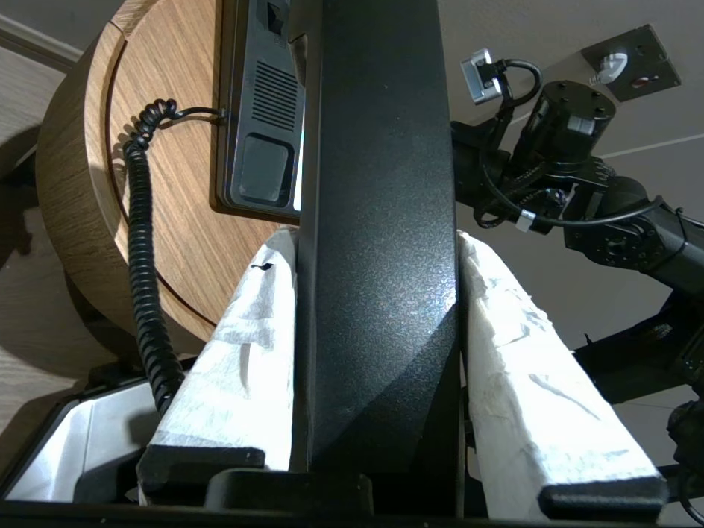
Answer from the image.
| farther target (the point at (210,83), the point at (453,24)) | the point at (453,24) |
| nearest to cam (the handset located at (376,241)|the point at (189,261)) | the handset located at (376,241) |
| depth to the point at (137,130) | 381 millimetres |
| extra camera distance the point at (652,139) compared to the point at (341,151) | 793 millimetres |
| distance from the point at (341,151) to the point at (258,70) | 353 millimetres |
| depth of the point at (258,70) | 422 millimetres |
